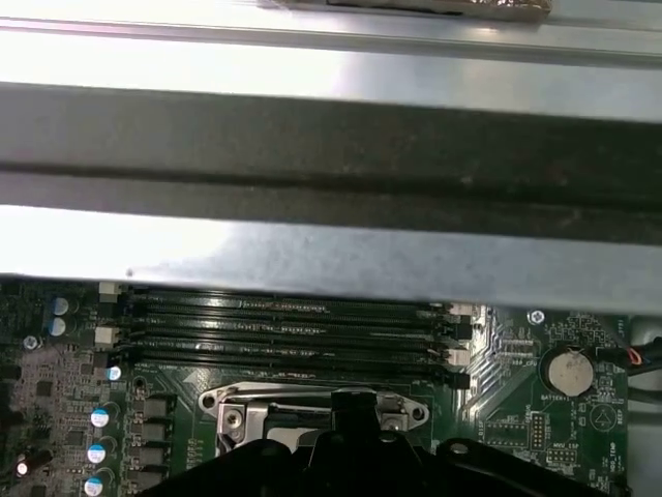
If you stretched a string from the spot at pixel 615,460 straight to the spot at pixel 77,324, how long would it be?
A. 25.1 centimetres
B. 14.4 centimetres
A.
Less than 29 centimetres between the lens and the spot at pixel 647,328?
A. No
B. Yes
B.
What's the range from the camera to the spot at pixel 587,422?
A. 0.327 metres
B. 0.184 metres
B.
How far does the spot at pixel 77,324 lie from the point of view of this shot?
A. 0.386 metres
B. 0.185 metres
B.
